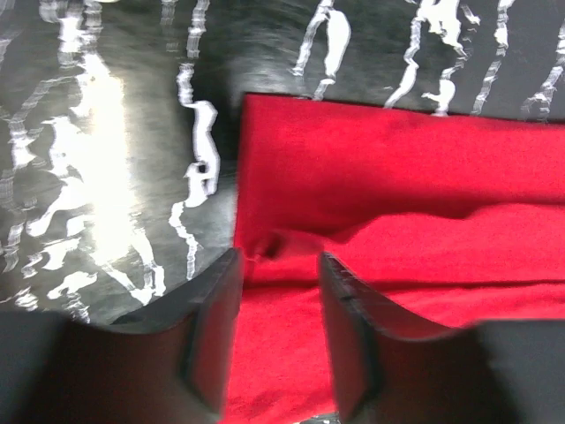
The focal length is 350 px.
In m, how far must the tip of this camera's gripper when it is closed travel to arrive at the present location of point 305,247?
0.048

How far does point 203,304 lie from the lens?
0.086m

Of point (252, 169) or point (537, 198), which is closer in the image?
point (252, 169)

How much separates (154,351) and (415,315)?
0.196 ft

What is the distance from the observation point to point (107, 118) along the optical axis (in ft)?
0.490

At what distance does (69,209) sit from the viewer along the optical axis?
161mm

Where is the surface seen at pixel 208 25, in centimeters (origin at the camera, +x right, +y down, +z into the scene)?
(-3.2, -8.0, 14.4)

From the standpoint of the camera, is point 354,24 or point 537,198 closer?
point 354,24

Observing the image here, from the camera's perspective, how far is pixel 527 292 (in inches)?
10.42

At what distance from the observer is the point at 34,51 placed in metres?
0.133

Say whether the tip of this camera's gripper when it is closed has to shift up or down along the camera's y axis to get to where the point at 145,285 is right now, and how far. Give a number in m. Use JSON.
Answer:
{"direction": "down", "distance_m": 0.020}

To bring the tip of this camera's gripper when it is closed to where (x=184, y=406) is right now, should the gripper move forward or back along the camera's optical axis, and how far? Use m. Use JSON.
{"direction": "back", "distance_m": 0.076}

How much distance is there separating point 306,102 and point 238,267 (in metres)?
0.085

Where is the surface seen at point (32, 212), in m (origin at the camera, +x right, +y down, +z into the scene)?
(-0.117, -0.001, 0.158)

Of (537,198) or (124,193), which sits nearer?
(124,193)

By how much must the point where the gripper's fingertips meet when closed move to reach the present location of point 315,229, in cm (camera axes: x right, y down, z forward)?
(2.0, -1.1, 4.7)

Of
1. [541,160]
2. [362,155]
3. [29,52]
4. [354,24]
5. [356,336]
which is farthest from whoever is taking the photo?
[541,160]

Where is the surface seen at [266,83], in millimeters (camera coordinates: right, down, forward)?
(-8, -61, 160)

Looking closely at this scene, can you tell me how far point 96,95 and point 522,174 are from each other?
244 mm

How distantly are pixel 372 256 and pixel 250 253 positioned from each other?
7.7cm

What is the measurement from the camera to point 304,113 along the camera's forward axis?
167 millimetres

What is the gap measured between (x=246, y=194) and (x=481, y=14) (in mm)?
149

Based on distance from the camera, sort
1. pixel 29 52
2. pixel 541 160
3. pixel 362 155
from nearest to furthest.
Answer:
pixel 29 52
pixel 362 155
pixel 541 160

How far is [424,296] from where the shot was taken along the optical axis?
23.4cm

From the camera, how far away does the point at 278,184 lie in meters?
0.178

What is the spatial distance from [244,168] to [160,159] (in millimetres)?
40

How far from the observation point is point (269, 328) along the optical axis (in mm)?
216
